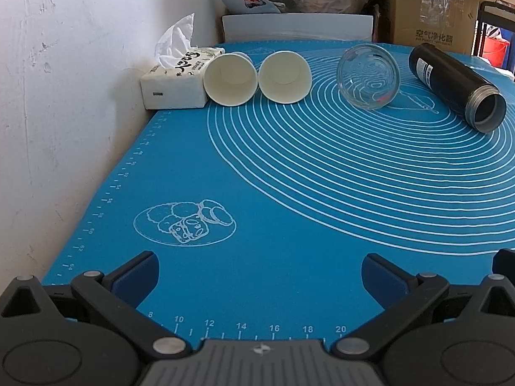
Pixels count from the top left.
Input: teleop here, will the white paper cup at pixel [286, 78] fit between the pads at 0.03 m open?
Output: No
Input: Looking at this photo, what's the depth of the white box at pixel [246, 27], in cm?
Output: About 69.1 cm.
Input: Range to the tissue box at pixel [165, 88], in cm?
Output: About 38.6 cm from the camera.
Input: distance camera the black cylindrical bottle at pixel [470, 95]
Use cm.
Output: 30.9 cm from the camera.
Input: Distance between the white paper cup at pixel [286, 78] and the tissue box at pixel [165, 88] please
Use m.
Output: Just about 0.158 m.
